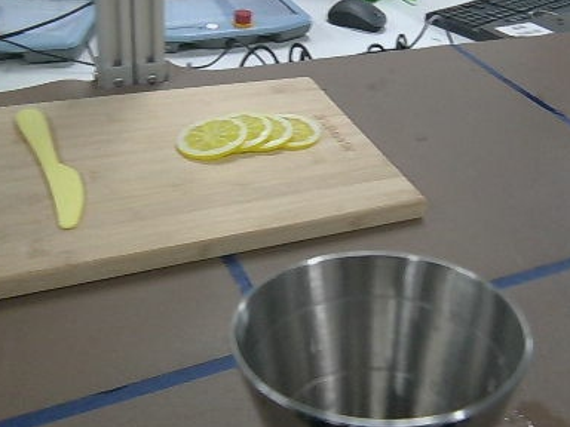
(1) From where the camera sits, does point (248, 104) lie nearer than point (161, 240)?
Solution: No.
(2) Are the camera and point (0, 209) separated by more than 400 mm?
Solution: Yes.
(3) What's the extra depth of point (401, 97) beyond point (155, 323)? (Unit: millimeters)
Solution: 292
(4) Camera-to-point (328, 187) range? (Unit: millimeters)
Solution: 532
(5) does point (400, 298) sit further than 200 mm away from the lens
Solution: No.
